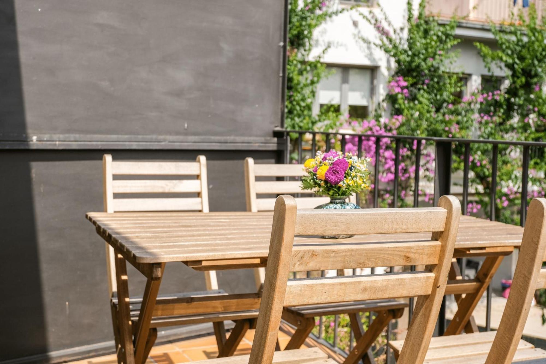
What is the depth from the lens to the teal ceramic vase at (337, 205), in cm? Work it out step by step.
Opposite edges: (314, 208), (360, 208)
True size parallel to the image plane ≈ 16.7 cm
Size in pixels = 360 − 314 = 46 px
Focal length ≈ 620 px
Depth = focal length × true size / size in pixels = 620 × 16.7 / 46 = 225.1 cm
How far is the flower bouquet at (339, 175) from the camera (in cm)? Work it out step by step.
Opposite edges: (301, 177), (369, 176)
True size parallel to the image plane ≈ 24.6 cm
Size in pixels = √((369 − 301)² + (177 − 176)²) = 68 px
Depth = focal length × true size / size in pixels = 620 × 24.6 / 68 = 224.3 cm
